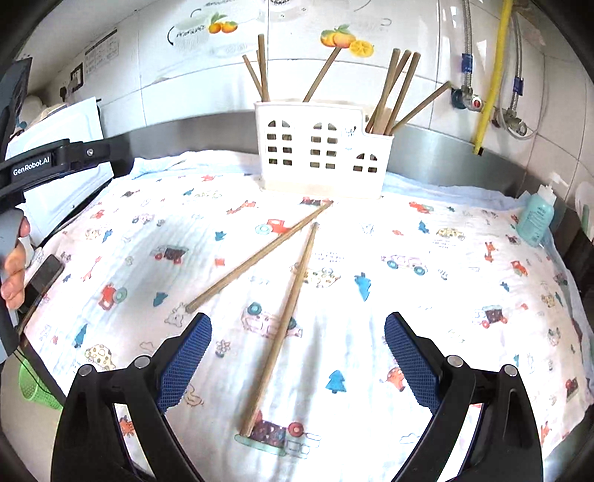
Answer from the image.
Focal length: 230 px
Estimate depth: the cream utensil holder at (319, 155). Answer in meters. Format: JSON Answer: {"value_m": 0.294}
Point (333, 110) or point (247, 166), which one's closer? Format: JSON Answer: {"value": "point (333, 110)"}
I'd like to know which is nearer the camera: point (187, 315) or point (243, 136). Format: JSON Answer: {"value": "point (187, 315)"}
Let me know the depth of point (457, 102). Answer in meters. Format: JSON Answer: {"value_m": 0.295}
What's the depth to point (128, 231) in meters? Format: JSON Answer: {"value_m": 0.276}
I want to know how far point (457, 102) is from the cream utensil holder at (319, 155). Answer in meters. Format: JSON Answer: {"value_m": 0.330}
